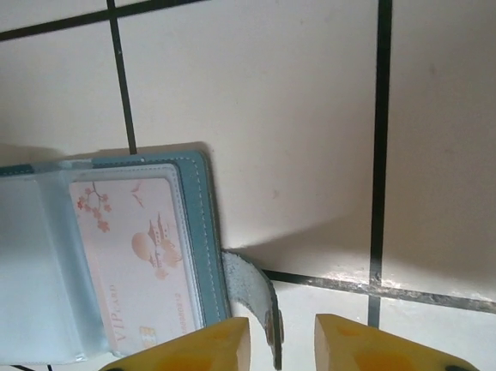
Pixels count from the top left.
Which side of the fingers is the pink credit card on, and how far over?
Probably 0.062 metres left.
With 0.077 metres more along my pointing direction, would I still be short of the pink credit card? Yes or no?
No.
